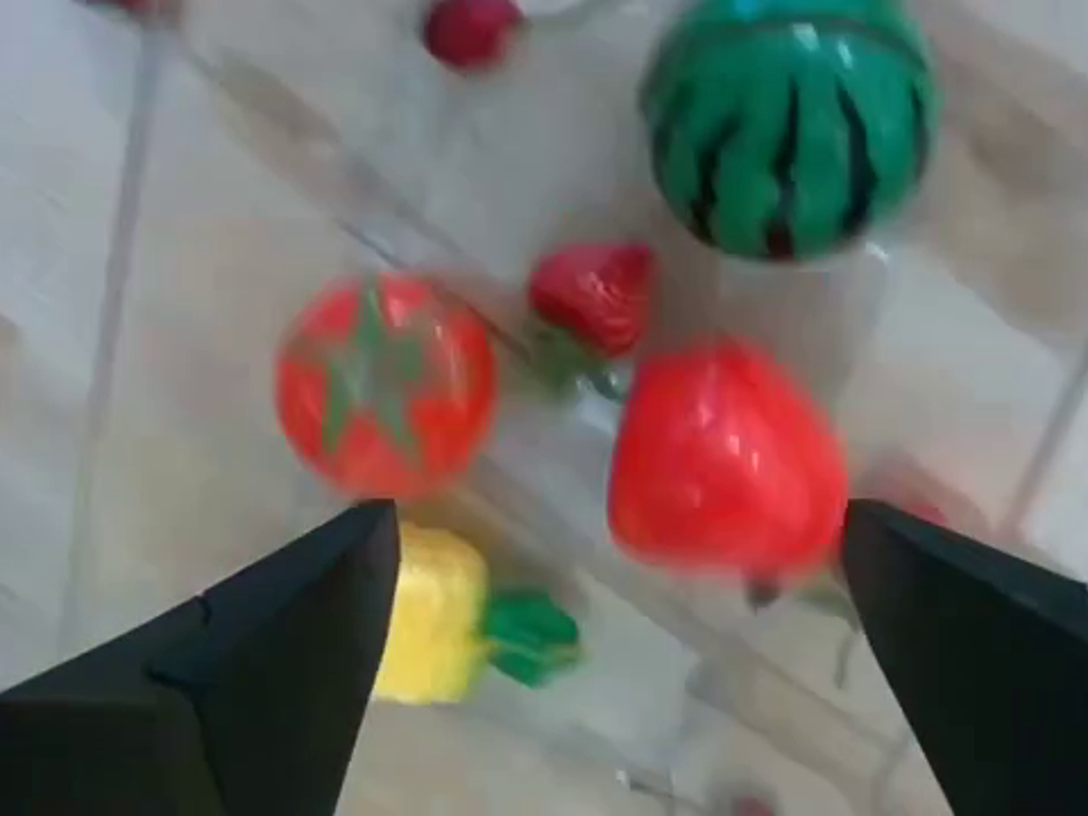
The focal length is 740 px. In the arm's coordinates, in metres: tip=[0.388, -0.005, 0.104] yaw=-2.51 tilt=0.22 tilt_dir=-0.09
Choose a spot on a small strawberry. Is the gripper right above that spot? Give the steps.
Small strawberry: at (592, 291)
Spot straight below the gripper: (661, 437)
Error right in the image ≈ -0.020 m
Error up in the image ≈ 0.029 m
Image right, in the arm's axes = (cos(yaw), sin(yaw)) = (cos(-2.51), sin(-2.51)) = (-0.807, -0.590)
Image up, in the arm's axes = (-sin(yaw), cos(yaw)) = (0.590, -0.807)
Move = error right × image right + error up × image up = -0.020 × (-0.807, -0.590) + 0.029 × (0.590, -0.807) = (0.033, -0.012) m
Target = tip + move = (0.388, -0.005) + (0.033, -0.012) = (0.421, -0.017) m
Distance to move = √(0.033² + (-0.012)²) = 0.035 m
Lined up (within 0.02 m)? 0.035 ≥ 0.02, so no
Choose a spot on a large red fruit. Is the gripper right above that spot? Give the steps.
Large red fruit: at (724, 463)
Spot straight below the gripper: (661, 437)
Error right in the image ≈ 0.013 m
Error up in the image ≈ -0.004 m
Image right, in the arm's axes = (cos(yaw), sin(yaw)) = (cos(-2.51), sin(-2.51)) = (-0.807, -0.590)
Image up, in the arm's axes = (-sin(yaw), cos(yaw)) = (0.590, -0.807)
Move = error right × image right + error up × image up = 0.013 × (-0.807, -0.590) + (-0.004) × (0.590, -0.807) = (-0.013, -0.004) m
Target = tip + move = (0.388, -0.005) + (-0.013, -0.004) = (0.375, -0.009) m
Distance to move = √((-0.013)² + (-0.004)²) = 0.014 m
Lined up (within 0.02 m)? 0.014 < 0.02, so yes
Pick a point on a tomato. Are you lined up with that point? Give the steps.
Tomato: at (388, 384)
Spot straight below the gripper: (661, 437)
Error right in the image ≈ -0.062 m
Error up in the image ≈ 0.010 m
Image right, in the arm's axes = (cos(yaw), sin(yaw)) = (cos(-2.51), sin(-2.51)) = (-0.807, -0.590)
Image up, in the arm's axes = (-sin(yaw), cos(yaw)) = (0.590, -0.807)
Move = error right × image right + error up × image up = -0.062 × (-0.807, -0.590) + 0.010 × (0.590, -0.807) = (0.056, 0.029) m
Target = tip + move = (0.388, -0.005) + (0.056, 0.029) = (0.444, 0.024) m
Distance to move = √(0.056² + 0.029²) = 0.063 m
Lined up (within 0.02 m)? 0.063 ≥ 0.02, so no
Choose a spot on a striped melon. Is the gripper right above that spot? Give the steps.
Striped melon: at (785, 123)
Spot straight below the gripper: (661, 437)
Error right in the image ≈ 0.022 m
Error up in the image ≈ 0.063 m
Image right, in the arm's axes = (cos(yaw), sin(yaw)) = (cos(-2.51), sin(-2.51)) = (-0.807, -0.590)
Image up, in the arm's axes = (-sin(yaw), cos(yaw)) = (0.590, -0.807)
Move = error right × image right + error up × image up = 0.022 × (-0.807, -0.590) + 0.063 × (0.590, -0.807) = (0.019, -0.064) m
Target = tip + move = (0.388, -0.005) + (0.019, -0.064) = (0.407, -0.069) m
Distance to move = √(0.019² + (-0.064)²) = 0.067 m
Lined up (within 0.02 m)? 0.067 ≥ 0.02, so no
